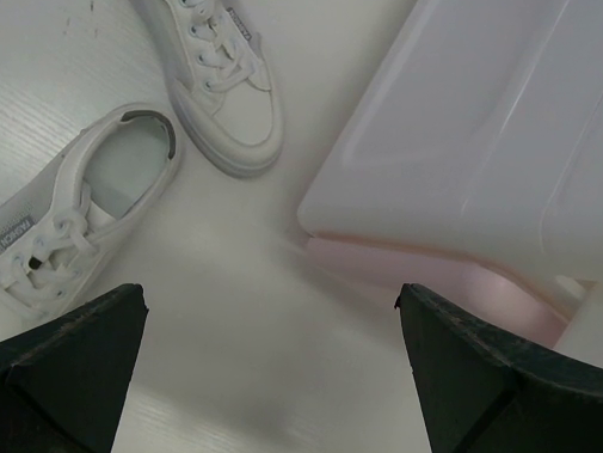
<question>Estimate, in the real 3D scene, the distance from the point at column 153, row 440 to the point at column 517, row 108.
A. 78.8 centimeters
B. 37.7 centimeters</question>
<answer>B</answer>
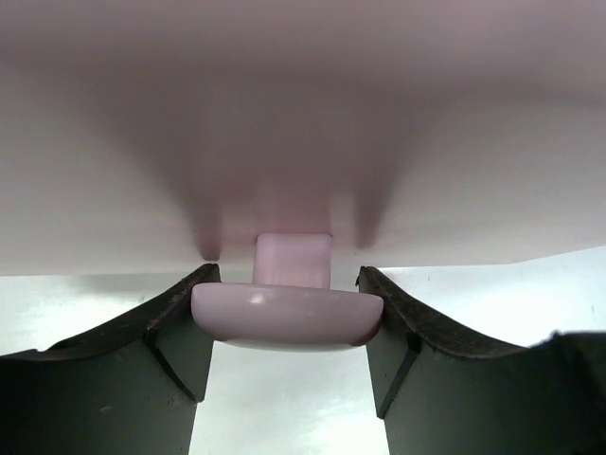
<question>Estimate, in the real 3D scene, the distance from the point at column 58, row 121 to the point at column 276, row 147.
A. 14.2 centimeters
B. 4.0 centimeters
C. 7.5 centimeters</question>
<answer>B</answer>
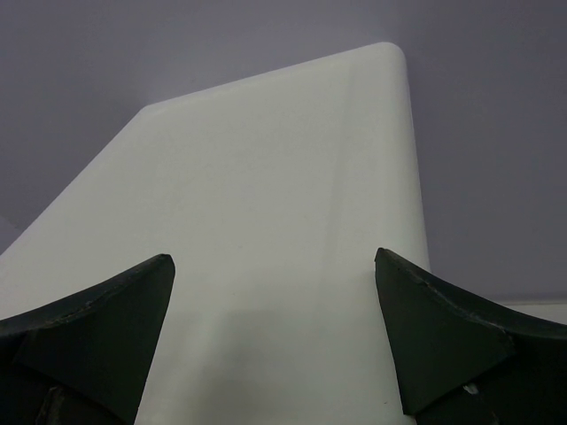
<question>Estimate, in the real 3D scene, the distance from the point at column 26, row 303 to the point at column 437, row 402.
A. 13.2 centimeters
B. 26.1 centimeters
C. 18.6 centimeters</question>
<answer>B</answer>
